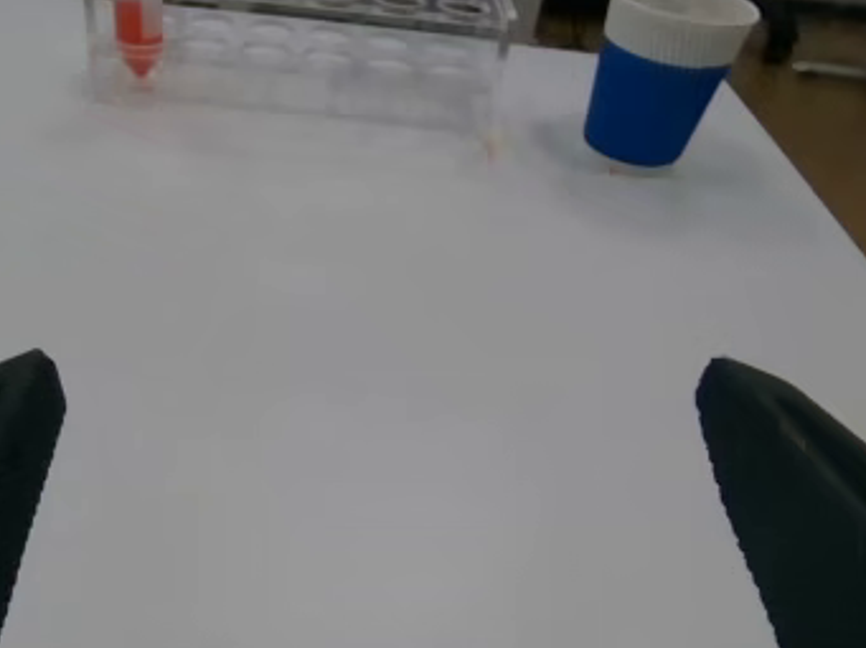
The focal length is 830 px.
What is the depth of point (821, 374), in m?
0.36
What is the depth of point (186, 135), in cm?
47.2
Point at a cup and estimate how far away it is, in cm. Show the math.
Pixel: (676, 19)
Endpoints: (600, 60), (717, 83)
Size in the image = √((717 − 600)² + (83 − 60)²) = 119 px
Physical size ≈ 6.3 cm
Distance = focal length × physical size / size in the image = 830 × 6.3 / 119 = 43.9 cm
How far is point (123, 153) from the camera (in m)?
0.45
